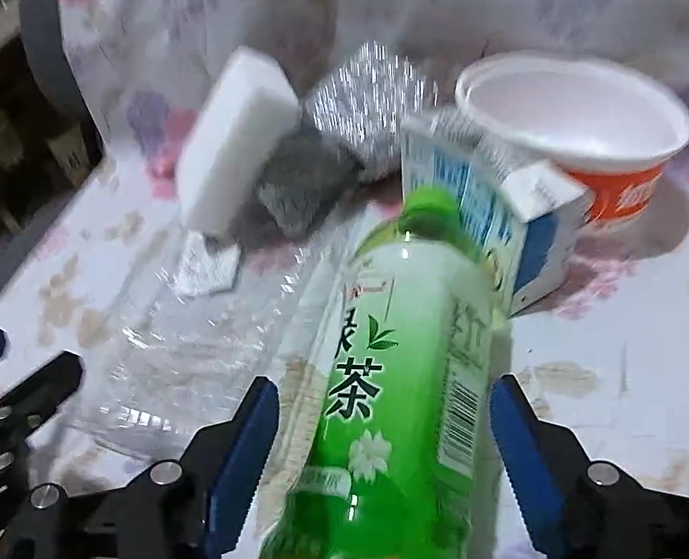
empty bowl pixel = (x=579, y=126)
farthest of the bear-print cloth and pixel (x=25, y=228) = not in this picture
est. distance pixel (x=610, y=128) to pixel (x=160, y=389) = 33.4 cm
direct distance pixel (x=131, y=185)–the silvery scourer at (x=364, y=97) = 28.9 cm
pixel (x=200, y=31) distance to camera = 31.3 cm
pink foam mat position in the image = not in the image
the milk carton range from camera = 17.7 cm
